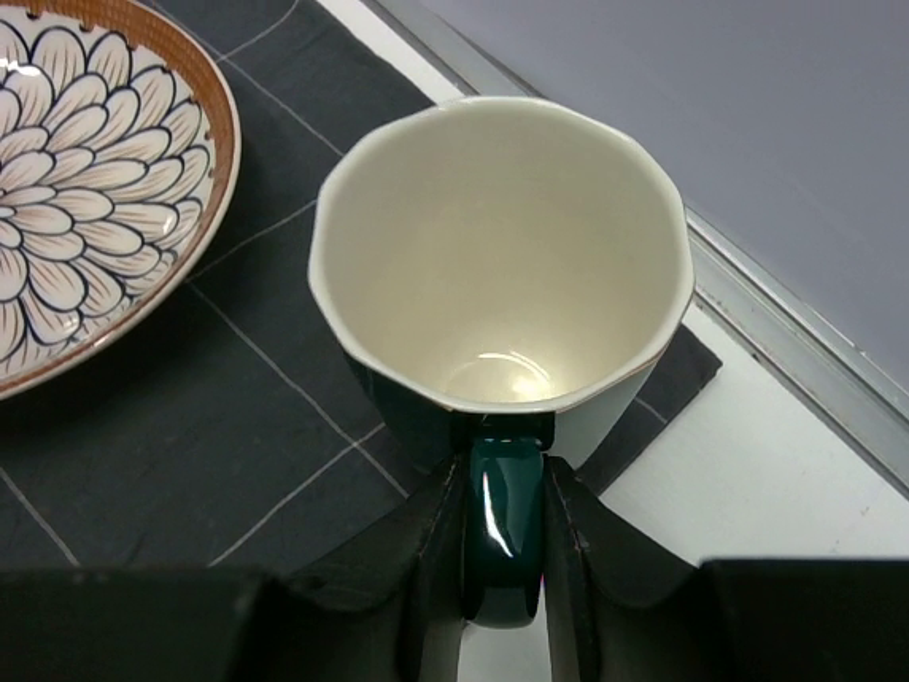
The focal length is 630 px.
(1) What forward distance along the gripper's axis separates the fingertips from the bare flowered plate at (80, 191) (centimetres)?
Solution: Something like 13.6 centimetres.
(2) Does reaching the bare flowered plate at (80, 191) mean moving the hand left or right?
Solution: Going by the photo, left.
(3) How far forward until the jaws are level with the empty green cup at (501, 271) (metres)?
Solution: About 0.057 metres along the axis.
